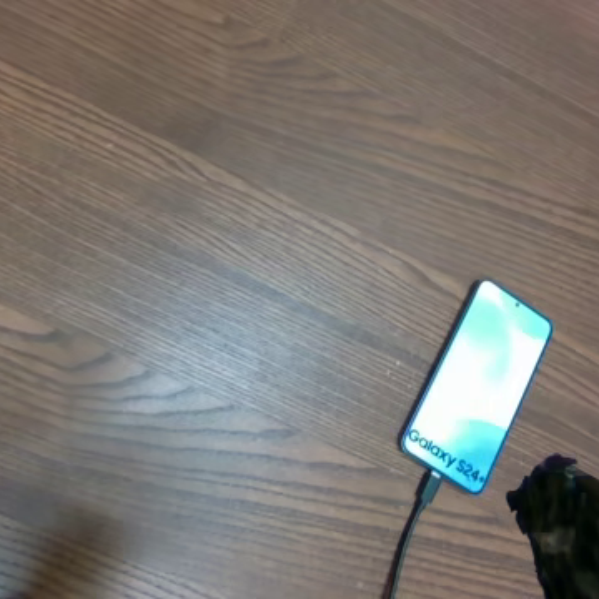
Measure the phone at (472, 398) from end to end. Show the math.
Real size ≈ 15.4 cm
Edges: (438, 472), (519, 300)
Size in the image = √((519 − 438)² + (472 − 300)²) = 190 px
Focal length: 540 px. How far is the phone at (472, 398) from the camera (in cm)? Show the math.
Depth = focal length × real size / size in the image = 540 × 15.4 / 190 = 43.8 cm
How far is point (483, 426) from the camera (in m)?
0.416
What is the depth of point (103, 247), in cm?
38.7
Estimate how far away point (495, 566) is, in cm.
40.8
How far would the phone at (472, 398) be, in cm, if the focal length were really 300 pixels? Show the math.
Depth = focal length × real size / size in the image = 300 × 15.4 / 190 = 24.3 cm
